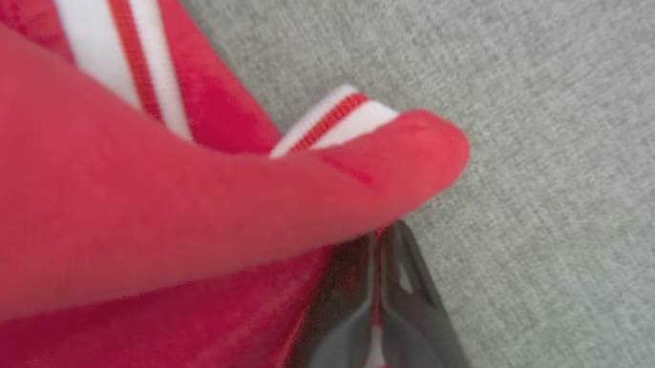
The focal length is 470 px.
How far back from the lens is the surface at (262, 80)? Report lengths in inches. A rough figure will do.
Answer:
4 inches.
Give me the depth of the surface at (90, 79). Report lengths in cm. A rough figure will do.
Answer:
It's 8 centimetres away.
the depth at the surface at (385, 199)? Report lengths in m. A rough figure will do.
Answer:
Depth: 0.08 metres.
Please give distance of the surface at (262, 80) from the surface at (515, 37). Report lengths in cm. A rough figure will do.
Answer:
Around 5 centimetres.
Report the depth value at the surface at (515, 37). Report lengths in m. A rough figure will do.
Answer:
I'd say 0.10 metres.
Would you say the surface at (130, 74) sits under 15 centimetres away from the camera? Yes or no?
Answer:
yes
